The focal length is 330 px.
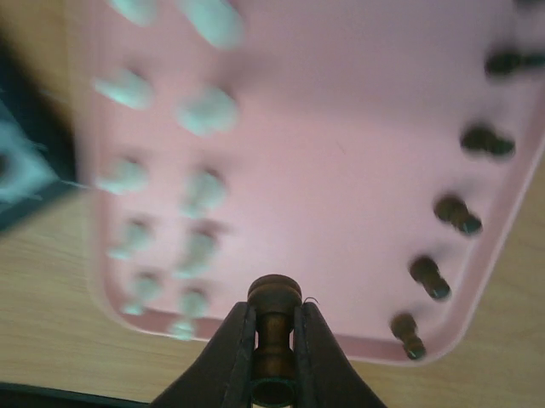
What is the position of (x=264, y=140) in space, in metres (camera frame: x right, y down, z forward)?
(-0.005, -0.033, 0.174)

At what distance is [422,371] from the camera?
22.8 cm

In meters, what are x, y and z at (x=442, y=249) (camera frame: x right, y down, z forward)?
(0.099, 0.027, 0.194)

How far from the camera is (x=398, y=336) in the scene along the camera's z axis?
203mm

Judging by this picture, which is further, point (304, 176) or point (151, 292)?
point (151, 292)

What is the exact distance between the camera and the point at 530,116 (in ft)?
0.544

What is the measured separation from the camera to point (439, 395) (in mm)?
235

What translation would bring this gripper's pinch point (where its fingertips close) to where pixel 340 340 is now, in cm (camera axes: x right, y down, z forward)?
(4.2, 5.5, 12.0)

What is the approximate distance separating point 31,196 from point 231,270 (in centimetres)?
11.4

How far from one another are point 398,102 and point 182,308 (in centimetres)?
17.1

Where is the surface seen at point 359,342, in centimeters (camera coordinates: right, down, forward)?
(5.6, 9.0, 21.6)

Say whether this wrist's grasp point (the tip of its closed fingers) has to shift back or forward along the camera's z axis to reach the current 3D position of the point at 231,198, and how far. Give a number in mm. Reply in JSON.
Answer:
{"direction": "forward", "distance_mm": 90}

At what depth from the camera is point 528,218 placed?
18.9 cm

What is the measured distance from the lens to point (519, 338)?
0.715ft

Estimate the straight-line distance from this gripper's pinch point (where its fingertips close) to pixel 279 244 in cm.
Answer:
10.0

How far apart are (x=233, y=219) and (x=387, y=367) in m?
0.150

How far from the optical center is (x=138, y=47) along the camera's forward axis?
0.521 ft

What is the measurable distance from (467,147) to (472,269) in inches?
2.91

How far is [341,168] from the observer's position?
0.179 metres

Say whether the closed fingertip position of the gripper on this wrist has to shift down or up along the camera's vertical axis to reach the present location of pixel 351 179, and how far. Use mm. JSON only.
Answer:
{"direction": "up", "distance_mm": 47}

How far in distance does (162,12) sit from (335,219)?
0.136 m

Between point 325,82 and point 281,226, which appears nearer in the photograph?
point 325,82

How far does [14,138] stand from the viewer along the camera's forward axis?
0.163 metres

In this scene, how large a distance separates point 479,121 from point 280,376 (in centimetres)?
16.1

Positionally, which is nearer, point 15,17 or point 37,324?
point 15,17
